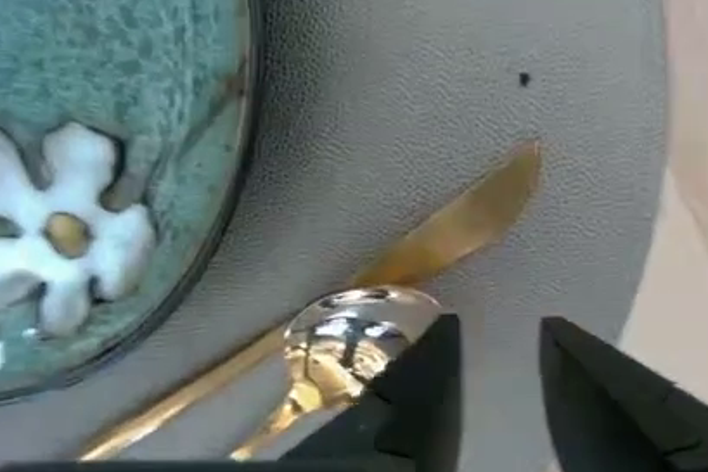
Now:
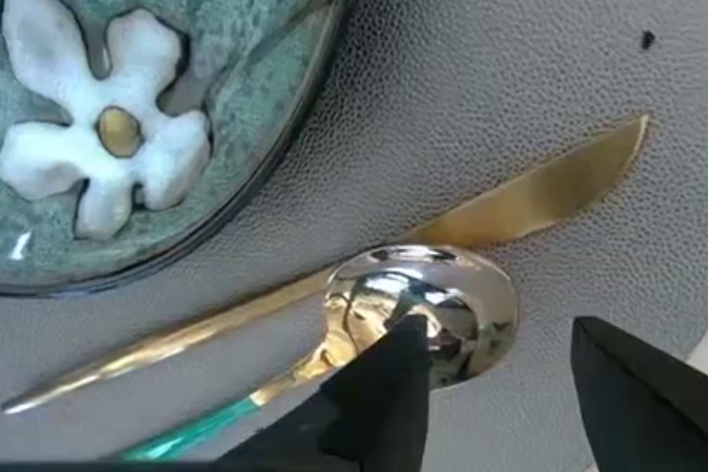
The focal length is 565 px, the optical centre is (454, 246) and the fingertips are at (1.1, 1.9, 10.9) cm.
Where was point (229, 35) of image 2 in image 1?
[157, 133]
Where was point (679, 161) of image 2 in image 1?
[572, 175]
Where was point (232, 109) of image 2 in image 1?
[171, 198]
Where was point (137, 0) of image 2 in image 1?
[67, 115]
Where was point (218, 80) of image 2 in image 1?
[154, 174]
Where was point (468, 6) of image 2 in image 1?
[365, 74]
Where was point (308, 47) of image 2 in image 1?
[230, 134]
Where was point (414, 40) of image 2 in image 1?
[324, 110]
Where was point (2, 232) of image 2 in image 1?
out of view
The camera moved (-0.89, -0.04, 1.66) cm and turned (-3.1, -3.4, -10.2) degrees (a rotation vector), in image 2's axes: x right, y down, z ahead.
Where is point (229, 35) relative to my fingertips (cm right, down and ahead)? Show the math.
In image 1: (157, 133)
Lens distortion: small
Without the rotation = (157, 133) rotated by (3.1, 3.4, 10.2) degrees = (221, 57)
Shift in y = 57 - 35 = 22 px
Pixels from centre = 57 - 246 = -189 px
Depth = (focal length * move down - pixels from centre * move ahead) / shift = (565 * (-0.04) - (-189) * 1.66) / 22 = (-22.6 - (-313.74)) / 22 = 291.14 / 22 = 13.2 cm
Right of the camera = (x - centre x) * depth / focal length = (229 - 454) * 13.2 / 565 = -5.3 cm
Down from the camera = (y - centre y) * depth / focal length = (35 - 246) * 13.2 / 565 = -4.9 cm
Offset = (right, down, depth) - fingertips = (-5.3, -4.9, 13.2) - (1.1, 1.9, 10.9) = (-6.4, -6.8, 2.3) cm
If I closed now, would that point be between the fingertips? no
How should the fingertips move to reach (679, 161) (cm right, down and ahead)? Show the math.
In image 1: (572, 175)
Lens distortion: small
Without the rotation = (572, 175) rotated by (3.1, 3.4, 10.2) degrees = (622, 168)
Shift in x = 622 - 679 = -57 px
Pixels from centre = 622 - 454 = 168 px
Depth = (focal length * move right - pixels from centre * move ahead) / shift = (565 * (-0.89) - 168 * 1.66) / (-57) = (-502.85 - 278.88) / (-57) = -781.73 / (-57) = 13.7 cm
Right of the camera = (x - centre x) * depth / focal length = (679 - 454) * 13.7 / 565 = 5.5 cm
Down from the camera = (y - centre y) * depth / focal length = (161 - 246) * 13.7 / 565 = -2.1 cm
Offset = (right, down, depth) - fingertips = (5.5, -2.1, 13.7) - (1.1, 1.9, 10.9) = (4.4, -4.0, 2.8) cm
If I closed now, would that point be between the fingertips? no
